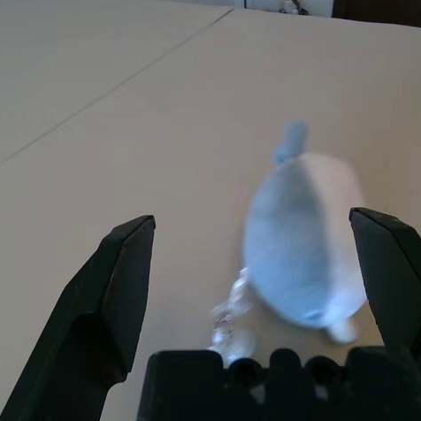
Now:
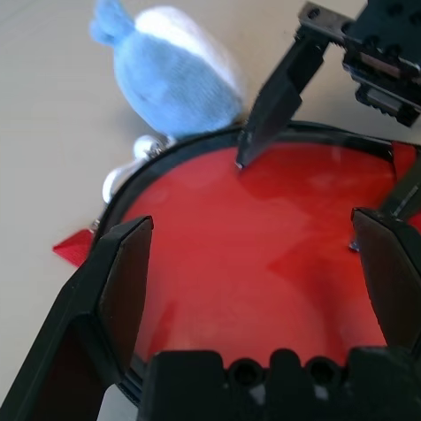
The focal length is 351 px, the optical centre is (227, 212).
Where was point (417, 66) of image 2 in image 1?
out of view
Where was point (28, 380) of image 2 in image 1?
on the gripper
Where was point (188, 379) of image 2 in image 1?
on the gripper
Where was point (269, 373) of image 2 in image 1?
on the gripper
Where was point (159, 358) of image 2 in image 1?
on the gripper
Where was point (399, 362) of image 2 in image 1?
on the gripper
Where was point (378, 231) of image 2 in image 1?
on the gripper
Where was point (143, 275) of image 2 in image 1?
on the gripper
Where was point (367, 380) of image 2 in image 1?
on the gripper
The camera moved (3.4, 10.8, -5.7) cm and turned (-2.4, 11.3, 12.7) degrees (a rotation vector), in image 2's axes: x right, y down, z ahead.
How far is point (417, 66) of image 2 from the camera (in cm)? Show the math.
Match in image 1: out of view, so can't triangulate
Depth by eye ≈ 15.9 cm
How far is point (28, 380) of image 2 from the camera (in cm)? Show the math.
Match in image 1: it moves with the camera, so can't triangulate
Depth by eye ≈ 6.4 cm
